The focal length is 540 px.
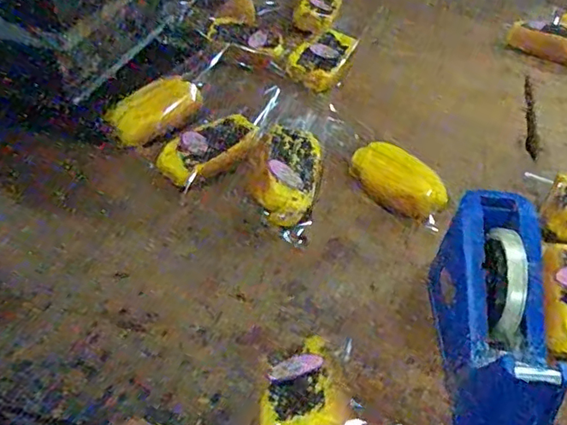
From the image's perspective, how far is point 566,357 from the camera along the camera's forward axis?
453 mm

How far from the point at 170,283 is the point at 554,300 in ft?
1.151

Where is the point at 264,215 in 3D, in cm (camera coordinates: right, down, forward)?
(-1.7, 0.2, 54.1)

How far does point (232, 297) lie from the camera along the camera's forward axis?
514mm

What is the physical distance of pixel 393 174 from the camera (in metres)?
0.579

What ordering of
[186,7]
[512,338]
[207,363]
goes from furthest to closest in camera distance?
1. [186,7]
2. [207,363]
3. [512,338]

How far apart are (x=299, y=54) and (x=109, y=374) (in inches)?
19.64

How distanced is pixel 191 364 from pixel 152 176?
0.220 m

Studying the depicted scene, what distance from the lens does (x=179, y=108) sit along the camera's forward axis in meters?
0.686

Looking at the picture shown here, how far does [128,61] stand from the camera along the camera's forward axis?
2.308ft

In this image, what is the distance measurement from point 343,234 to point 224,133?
7.04 inches

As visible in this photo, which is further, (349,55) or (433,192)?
(349,55)

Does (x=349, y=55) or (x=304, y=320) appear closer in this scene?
(x=304, y=320)

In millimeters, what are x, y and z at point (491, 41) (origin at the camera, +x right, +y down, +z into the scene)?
(345, -283, 869)

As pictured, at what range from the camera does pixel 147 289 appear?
0.517 m

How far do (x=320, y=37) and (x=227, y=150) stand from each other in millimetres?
285

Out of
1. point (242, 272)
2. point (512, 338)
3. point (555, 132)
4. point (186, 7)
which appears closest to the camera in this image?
point (512, 338)

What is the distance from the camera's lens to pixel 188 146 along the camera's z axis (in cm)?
60.5

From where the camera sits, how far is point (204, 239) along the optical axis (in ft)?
1.835

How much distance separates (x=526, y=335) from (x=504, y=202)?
0.114m

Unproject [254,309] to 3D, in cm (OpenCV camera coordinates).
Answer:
(-2.5, 8.9, 50.3)

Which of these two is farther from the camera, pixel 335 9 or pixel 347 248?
pixel 335 9

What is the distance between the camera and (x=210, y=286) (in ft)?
1.711
